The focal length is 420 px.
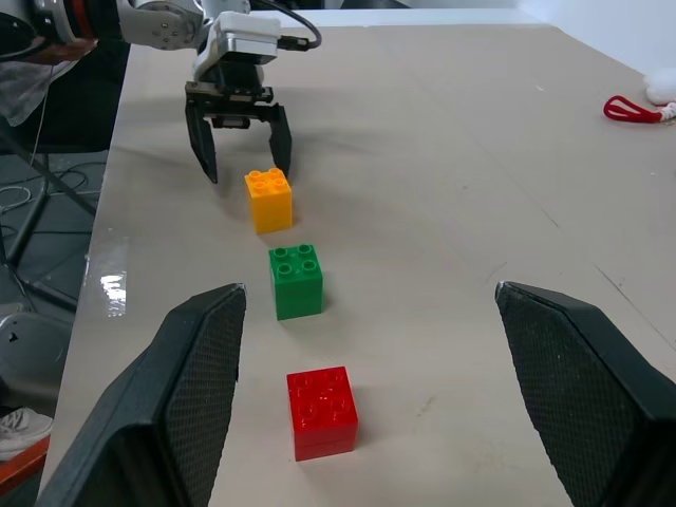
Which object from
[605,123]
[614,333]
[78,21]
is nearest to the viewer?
[614,333]

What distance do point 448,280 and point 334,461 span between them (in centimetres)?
15.1

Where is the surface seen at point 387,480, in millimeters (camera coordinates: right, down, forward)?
(26, 111, 202)

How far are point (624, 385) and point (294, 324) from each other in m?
0.221

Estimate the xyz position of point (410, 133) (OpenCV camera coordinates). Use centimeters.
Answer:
(8.4, -13.1, 45.8)

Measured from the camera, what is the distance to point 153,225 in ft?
1.082

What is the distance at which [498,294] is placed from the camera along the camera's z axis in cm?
10.7

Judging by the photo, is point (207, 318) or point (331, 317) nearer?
point (207, 318)

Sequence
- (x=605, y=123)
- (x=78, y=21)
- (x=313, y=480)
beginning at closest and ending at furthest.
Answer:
(x=313, y=480)
(x=78, y=21)
(x=605, y=123)

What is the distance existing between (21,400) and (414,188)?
423 millimetres

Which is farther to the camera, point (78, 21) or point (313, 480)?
point (78, 21)

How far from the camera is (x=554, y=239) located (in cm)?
34.3

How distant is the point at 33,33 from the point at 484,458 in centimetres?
44.5

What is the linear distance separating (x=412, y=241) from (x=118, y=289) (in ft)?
0.710

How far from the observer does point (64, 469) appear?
53 mm

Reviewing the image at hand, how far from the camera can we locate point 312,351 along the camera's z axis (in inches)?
10.01

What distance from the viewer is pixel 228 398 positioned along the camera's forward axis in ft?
0.287

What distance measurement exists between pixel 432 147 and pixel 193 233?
10.24 inches

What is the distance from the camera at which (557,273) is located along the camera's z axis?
1.032 feet

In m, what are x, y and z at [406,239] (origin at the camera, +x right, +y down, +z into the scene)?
(0.057, -0.011, 0.332)

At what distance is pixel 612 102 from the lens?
0.550 metres

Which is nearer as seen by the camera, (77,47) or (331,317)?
(331,317)

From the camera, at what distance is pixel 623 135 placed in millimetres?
492
